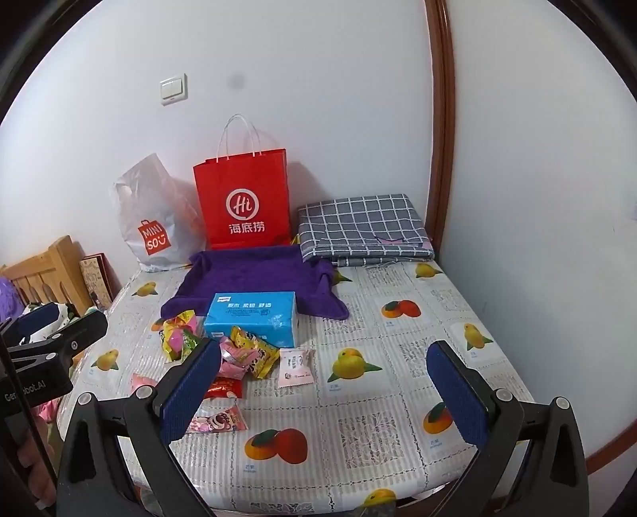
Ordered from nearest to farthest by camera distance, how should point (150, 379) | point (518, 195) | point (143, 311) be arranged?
point (150, 379), point (518, 195), point (143, 311)

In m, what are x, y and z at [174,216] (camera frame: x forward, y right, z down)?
(0.533, -0.380, -0.139)

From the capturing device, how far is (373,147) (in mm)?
654

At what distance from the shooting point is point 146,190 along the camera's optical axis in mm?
456

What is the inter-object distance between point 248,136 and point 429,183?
0.587m

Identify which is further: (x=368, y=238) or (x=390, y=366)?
(x=368, y=238)

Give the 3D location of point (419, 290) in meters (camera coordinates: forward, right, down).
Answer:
(0.524, 0.218, 0.044)

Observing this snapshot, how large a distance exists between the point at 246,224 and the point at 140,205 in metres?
0.294

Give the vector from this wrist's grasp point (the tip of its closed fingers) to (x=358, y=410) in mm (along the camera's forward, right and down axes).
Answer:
(173, 48, 160)

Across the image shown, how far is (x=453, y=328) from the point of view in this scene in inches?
16.20

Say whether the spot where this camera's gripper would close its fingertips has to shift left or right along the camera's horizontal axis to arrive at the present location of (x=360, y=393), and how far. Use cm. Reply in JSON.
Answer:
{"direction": "right", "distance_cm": 5.3}

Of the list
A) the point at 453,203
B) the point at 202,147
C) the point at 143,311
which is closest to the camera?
the point at 143,311

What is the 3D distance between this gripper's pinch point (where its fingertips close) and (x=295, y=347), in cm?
29.6

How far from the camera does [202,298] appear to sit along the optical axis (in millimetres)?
456

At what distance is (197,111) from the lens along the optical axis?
1.724 feet

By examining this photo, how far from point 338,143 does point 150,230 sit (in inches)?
22.95

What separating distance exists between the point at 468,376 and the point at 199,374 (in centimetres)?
10.5

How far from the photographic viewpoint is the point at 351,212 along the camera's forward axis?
69.4 centimetres

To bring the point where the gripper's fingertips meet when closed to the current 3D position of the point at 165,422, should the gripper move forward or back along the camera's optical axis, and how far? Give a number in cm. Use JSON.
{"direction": "back", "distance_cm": 7.4}

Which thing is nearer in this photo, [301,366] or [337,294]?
[301,366]

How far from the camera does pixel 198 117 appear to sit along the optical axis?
0.535 metres

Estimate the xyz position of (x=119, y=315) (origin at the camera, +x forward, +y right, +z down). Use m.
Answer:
(0.447, -0.509, 0.112)

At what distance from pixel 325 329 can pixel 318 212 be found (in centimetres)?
37.8

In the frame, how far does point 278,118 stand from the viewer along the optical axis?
0.579 metres

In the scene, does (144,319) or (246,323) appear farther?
(144,319)

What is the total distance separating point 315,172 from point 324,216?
135mm

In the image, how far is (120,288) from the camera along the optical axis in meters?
0.789
